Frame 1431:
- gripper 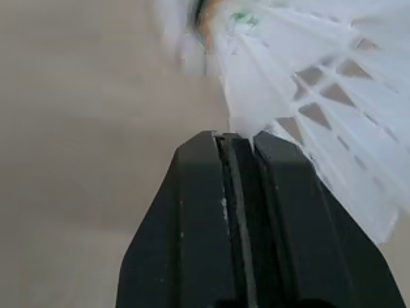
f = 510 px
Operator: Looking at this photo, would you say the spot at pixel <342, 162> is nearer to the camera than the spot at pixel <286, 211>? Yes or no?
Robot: No.
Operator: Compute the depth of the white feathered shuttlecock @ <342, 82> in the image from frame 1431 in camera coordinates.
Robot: About 4.9 in.
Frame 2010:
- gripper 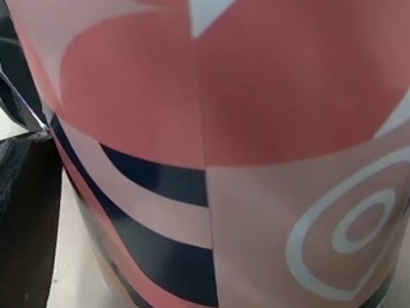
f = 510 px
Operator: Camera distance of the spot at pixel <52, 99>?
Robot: About 2.6 in.
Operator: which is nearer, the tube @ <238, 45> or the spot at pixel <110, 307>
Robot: The tube @ <238, 45>.
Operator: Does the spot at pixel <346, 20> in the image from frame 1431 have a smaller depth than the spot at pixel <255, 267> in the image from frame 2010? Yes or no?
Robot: No.
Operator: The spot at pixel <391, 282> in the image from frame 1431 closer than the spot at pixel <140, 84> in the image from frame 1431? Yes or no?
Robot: Yes.
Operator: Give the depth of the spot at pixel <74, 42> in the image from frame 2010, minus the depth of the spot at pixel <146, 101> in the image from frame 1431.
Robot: -3.3 in.
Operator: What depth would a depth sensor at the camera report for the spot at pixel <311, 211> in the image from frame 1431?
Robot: About 2.7 in.
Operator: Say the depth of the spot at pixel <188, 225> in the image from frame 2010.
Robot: About 2.7 in.
